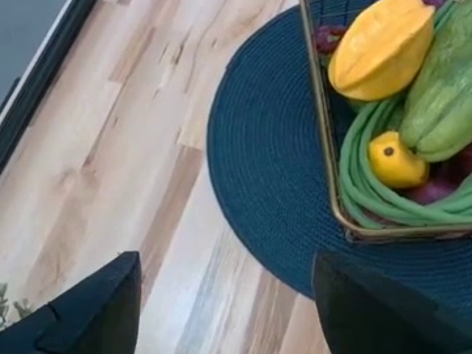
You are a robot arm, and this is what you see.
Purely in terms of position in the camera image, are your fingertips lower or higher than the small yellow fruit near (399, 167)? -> Lower
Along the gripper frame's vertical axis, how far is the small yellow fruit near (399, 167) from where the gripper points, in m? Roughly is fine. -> 0.04 m down
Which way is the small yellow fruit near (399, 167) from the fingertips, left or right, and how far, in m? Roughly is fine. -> 0.16 m right
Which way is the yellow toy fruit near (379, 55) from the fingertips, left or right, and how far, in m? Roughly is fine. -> 0.15 m right
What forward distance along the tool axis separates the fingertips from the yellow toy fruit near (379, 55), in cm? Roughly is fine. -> Approximately 26 cm
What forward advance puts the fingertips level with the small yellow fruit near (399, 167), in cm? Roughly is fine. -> Approximately 22 cm
